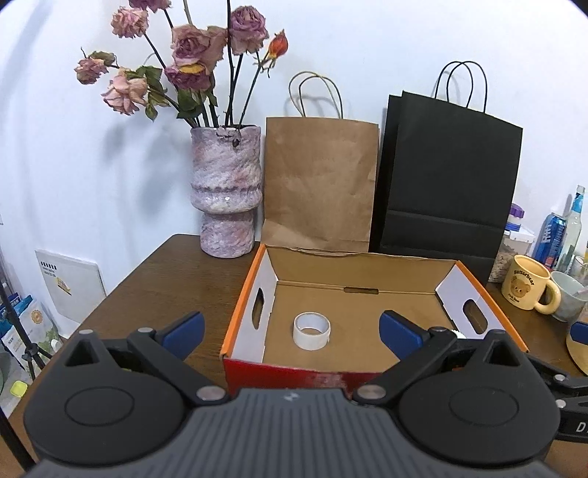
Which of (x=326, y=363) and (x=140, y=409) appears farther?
(x=326, y=363)

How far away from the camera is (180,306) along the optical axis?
37.3cm

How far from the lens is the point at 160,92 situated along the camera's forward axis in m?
0.363

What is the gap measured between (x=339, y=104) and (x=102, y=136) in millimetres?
589

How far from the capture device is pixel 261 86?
47.4cm

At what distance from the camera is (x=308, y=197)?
490 mm

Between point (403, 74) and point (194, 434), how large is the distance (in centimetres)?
58.4

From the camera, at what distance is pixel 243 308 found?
281 mm

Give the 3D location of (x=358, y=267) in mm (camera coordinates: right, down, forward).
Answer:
(103, 36, 424)

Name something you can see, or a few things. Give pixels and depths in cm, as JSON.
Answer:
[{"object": "brown paper bag", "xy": [320, 184], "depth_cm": 47.9}, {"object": "open cardboard box", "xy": [244, 297], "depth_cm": 29.2}, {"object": "black paper bag", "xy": [448, 180], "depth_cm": 40.1}]

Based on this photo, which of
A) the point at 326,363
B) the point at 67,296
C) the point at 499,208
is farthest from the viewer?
the point at 67,296

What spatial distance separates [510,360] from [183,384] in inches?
4.06

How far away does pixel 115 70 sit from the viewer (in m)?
0.471

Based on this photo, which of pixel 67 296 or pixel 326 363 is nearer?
pixel 326 363

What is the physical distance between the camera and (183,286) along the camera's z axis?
16.58 inches

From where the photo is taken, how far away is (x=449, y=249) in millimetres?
447

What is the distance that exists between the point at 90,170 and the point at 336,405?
0.819 m

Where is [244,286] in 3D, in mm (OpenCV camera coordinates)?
(-55, 48, 310)
